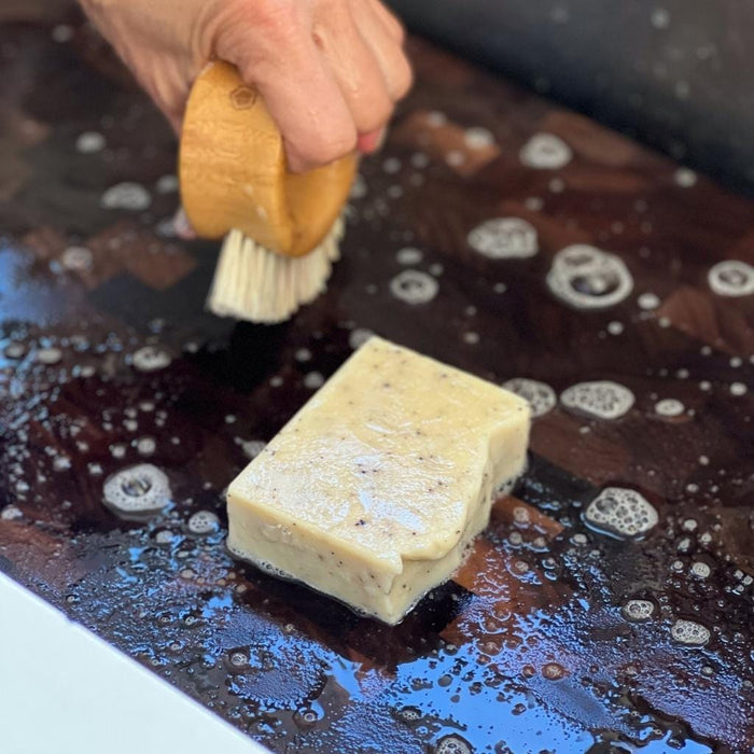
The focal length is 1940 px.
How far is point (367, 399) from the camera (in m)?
0.563
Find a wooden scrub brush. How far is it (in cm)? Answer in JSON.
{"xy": [256, 203], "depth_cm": 57.5}
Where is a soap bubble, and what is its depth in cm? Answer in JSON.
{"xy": [589, 277], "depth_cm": 64.5}
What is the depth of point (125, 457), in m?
0.584
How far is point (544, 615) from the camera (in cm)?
54.5
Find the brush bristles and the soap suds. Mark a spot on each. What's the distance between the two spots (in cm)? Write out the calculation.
Brush bristles: at (269, 278), depth ~ 60.7 cm
Soap suds: at (504, 238), depth ~ 66.0 cm
Offset across the image ~ 7.9 cm
Depth offset = 66.0 - 60.7 = 5.3 cm
Total distance = sqrt(offset across the image**2 + depth offset**2) = sqrt(7.9**2 + 5.3**2) = 9.5 cm
